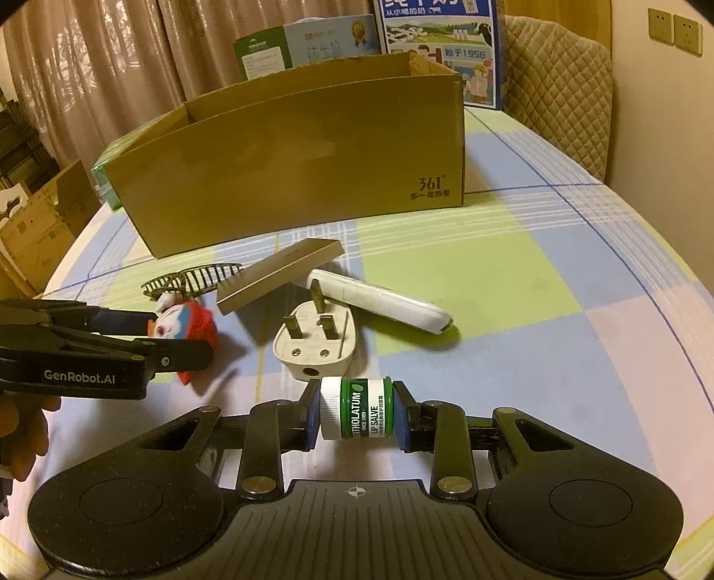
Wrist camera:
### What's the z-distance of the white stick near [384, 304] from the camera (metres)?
0.186 meters

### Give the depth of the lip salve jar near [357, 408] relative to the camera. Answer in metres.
0.124 meters

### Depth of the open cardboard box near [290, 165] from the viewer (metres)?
0.258 meters

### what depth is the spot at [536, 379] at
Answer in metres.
0.170 meters

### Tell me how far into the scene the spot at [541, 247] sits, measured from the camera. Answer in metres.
0.243 meters

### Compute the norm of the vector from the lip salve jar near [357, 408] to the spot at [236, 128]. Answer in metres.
0.230 meters

